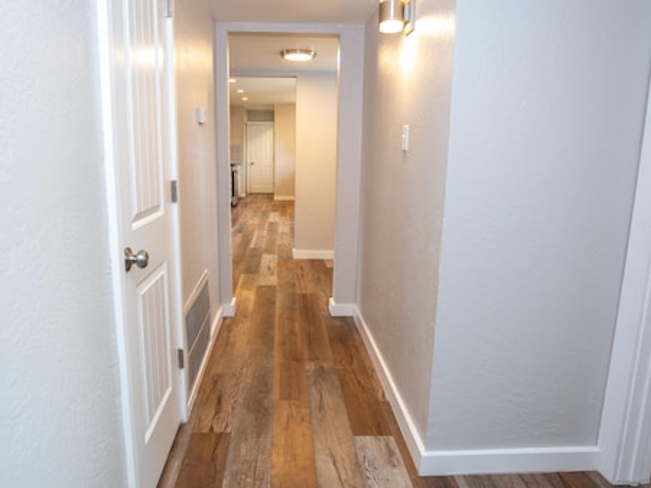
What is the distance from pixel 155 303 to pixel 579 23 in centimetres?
178

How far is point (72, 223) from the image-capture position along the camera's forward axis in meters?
0.92

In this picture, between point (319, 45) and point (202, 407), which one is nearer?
point (202, 407)

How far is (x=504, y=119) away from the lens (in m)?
1.48

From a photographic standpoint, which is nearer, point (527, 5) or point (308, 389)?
point (527, 5)

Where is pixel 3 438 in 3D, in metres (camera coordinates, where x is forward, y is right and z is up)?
(0.70, -0.55, -0.33)

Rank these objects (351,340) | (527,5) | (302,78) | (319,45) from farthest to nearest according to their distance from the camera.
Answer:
(302,78) > (319,45) > (351,340) > (527,5)

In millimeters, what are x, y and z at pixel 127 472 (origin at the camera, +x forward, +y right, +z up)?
(1298, -615, -705)

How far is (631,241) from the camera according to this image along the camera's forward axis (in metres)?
1.62

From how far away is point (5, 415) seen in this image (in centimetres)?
70

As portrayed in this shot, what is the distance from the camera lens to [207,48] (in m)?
2.54

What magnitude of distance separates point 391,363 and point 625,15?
175 centimetres

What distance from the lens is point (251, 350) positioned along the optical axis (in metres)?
2.75

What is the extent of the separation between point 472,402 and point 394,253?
2.61 feet

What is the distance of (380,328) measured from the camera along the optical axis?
2.56m

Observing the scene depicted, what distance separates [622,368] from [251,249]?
4443 millimetres

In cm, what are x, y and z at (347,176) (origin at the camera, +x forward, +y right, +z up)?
(326, 16, 53)

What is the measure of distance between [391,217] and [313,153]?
3.00m

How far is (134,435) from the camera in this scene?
131 centimetres

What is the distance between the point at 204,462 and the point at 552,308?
4.94 ft

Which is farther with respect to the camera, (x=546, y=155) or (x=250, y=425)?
(x=250, y=425)

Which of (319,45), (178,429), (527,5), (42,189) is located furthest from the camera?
(319,45)

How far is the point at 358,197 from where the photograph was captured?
3288 mm
